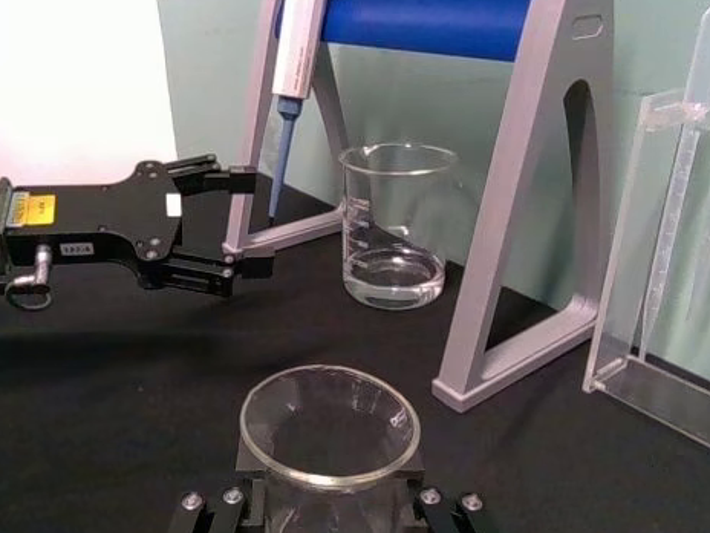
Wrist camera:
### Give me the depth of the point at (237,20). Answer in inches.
about 30 in

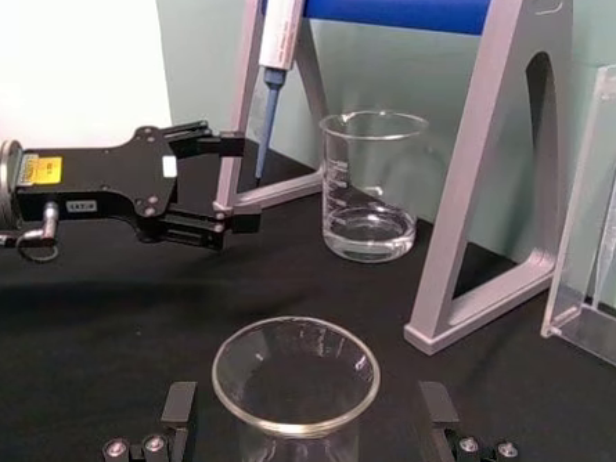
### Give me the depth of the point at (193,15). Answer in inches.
about 34 in

